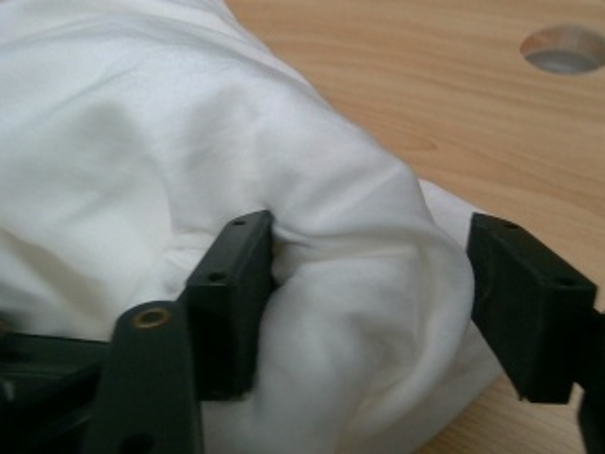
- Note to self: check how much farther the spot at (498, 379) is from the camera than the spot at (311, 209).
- 4.1 centimetres
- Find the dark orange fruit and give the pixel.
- This photo doesn't show any dark orange fruit.
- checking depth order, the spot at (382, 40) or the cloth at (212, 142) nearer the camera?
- the cloth at (212, 142)
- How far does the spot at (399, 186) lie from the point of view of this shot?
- 9.6 centimetres
